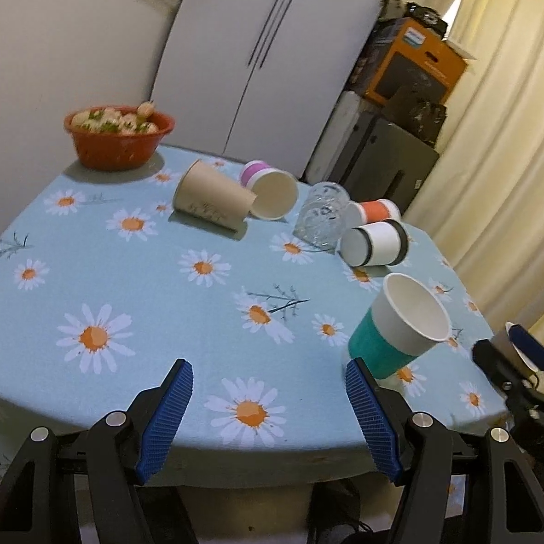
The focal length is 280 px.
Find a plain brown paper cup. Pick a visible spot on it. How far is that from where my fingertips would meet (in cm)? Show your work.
Where the fingertips would meet: at (270, 365), depth ≈ 13.1 cm
Plain brown paper cup: at (206, 194), depth ≈ 30.7 cm
Forward = object depth - fingertip depth = 30.7 - 13.1 = 17.6 cm
Right of the fingertips ≈ -7.3 cm
Down from the fingertips ≈ -14.6 cm
Distance = √(forward² + right² + down²) = √(17.6² + (-7.3)² + (-14.6)²) = 24.0 cm
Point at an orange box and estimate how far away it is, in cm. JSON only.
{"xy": [396, 67], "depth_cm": 95.9}
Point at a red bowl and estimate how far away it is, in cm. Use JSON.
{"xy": [104, 151], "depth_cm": 31.3}
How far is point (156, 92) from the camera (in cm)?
118.9
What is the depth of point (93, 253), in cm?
24.3
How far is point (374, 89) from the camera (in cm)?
106.2
